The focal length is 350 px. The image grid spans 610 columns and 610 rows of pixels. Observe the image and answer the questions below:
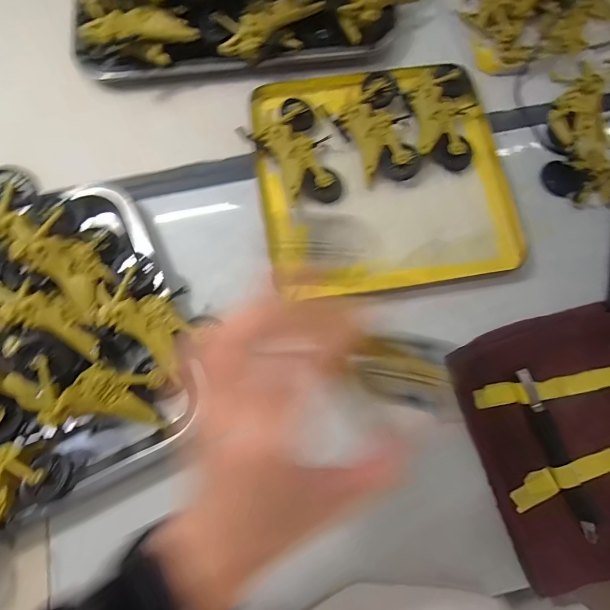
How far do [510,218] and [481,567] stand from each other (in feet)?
1.001

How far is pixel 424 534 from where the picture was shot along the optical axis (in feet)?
0.914

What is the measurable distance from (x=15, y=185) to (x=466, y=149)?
1.392 feet

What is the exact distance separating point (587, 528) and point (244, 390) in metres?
0.305

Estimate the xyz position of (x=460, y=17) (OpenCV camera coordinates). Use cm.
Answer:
(17.7, -32.6, 40.0)

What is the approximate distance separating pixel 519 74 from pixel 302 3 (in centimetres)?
24.2

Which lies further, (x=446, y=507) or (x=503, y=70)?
(x=503, y=70)

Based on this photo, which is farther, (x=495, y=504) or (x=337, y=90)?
(x=337, y=90)

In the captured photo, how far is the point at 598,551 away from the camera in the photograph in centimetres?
26.7

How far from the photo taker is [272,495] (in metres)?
0.158

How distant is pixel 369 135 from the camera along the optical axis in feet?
1.170

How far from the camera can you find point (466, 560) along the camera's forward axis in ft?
0.910

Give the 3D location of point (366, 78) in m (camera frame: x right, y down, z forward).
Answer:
(0.063, -0.235, 0.366)

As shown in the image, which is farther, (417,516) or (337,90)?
(337,90)

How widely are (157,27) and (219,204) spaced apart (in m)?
0.174

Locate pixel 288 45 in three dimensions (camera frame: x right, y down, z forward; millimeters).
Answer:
(-17, -271, 369)

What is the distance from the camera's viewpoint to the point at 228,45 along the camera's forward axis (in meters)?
0.352

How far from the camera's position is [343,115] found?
1.184 feet

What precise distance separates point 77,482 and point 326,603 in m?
0.212

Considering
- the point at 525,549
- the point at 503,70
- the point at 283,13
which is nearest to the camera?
the point at 525,549

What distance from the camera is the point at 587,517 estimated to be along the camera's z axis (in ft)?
0.908

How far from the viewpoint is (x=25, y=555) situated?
27.8 centimetres

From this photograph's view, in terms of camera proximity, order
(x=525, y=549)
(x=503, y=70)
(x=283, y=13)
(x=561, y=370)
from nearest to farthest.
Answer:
(x=525, y=549), (x=561, y=370), (x=283, y=13), (x=503, y=70)
